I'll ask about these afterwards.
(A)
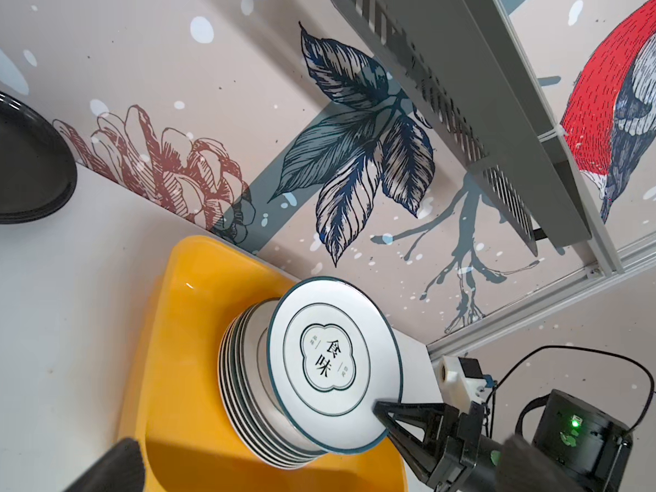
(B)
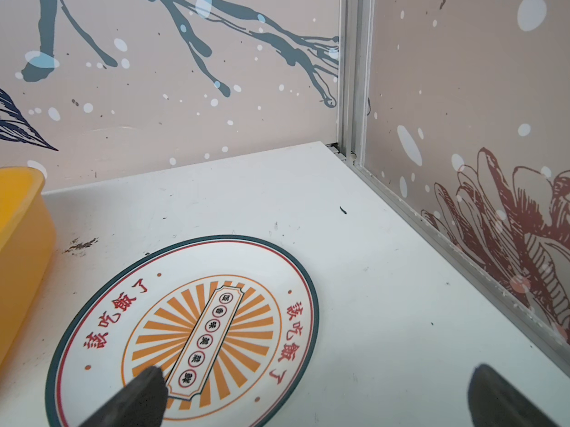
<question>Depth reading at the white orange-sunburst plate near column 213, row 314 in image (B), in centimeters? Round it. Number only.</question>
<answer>26</answer>
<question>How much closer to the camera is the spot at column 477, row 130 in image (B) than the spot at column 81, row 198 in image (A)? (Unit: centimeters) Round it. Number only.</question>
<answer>11</answer>
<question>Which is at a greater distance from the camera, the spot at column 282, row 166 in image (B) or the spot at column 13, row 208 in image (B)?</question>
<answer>spot at column 282, row 166 in image (B)</answer>
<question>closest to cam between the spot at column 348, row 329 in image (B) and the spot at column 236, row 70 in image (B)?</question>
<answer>spot at column 348, row 329 in image (B)</answer>
